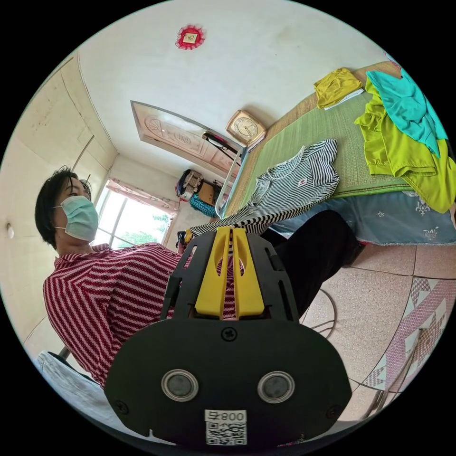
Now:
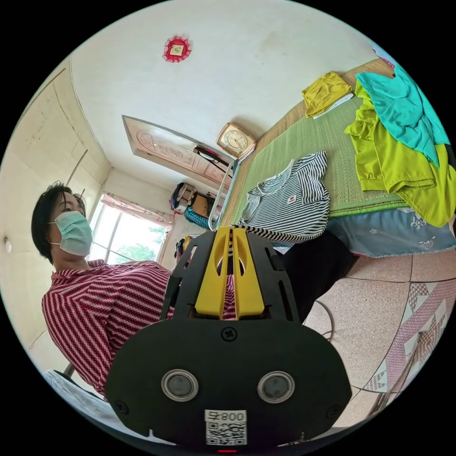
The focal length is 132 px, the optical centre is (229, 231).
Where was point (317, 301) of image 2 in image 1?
[321, 290]
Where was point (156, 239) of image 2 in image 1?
[160, 227]
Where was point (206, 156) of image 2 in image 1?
[215, 143]
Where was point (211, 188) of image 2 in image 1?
[217, 176]
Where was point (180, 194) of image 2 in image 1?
[186, 181]
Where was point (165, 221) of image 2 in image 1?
[170, 207]
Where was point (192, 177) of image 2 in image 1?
[199, 164]
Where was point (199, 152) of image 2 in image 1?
[208, 139]
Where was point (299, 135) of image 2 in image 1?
[310, 124]
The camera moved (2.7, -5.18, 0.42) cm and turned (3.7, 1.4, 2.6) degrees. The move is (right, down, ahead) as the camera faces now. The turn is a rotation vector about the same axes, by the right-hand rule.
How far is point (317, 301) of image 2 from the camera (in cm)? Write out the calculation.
Same point in image 1: (321, 290)
Lens distortion: too large to triangulate
Depth ≈ 64.4 cm
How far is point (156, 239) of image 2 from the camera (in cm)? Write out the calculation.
Same point in image 1: (160, 227)
Lens distortion: too large to triangulate
Depth ≈ 279.1 cm
